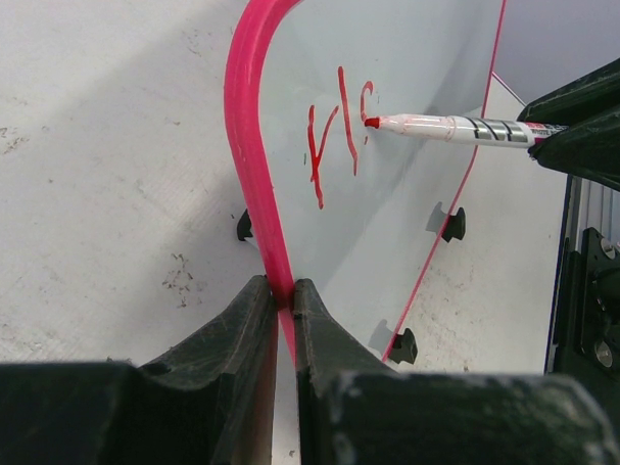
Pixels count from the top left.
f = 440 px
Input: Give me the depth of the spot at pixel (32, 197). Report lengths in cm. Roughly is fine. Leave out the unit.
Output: 27
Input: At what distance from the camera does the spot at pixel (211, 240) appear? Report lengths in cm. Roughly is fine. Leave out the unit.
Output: 32
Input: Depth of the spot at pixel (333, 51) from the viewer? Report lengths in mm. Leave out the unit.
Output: 125
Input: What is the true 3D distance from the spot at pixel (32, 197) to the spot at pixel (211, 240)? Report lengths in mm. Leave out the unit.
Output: 117
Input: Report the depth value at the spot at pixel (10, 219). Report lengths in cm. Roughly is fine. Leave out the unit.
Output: 26
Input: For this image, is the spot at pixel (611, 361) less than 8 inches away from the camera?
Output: No.
